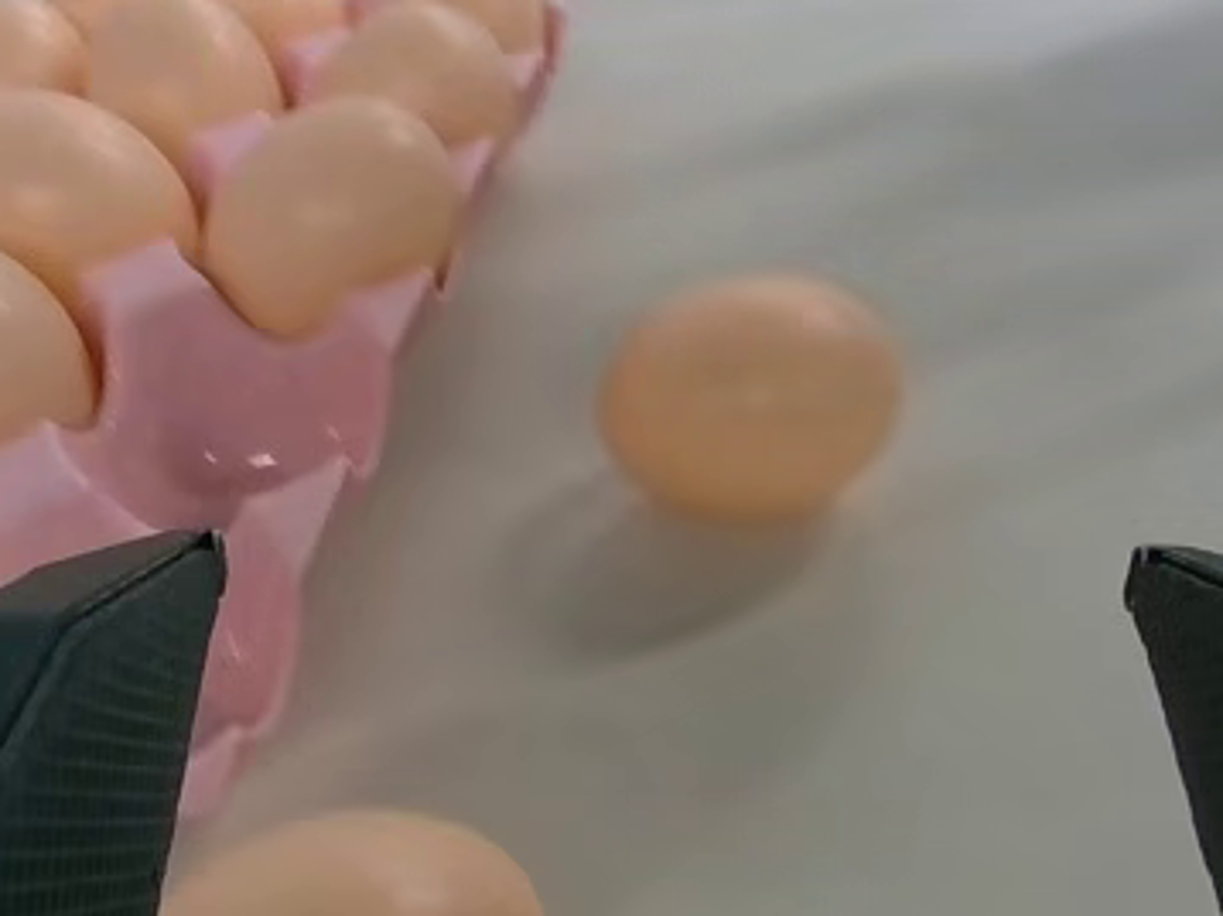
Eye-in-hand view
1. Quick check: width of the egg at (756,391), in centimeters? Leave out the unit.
5
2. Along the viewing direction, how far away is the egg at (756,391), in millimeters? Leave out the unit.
201
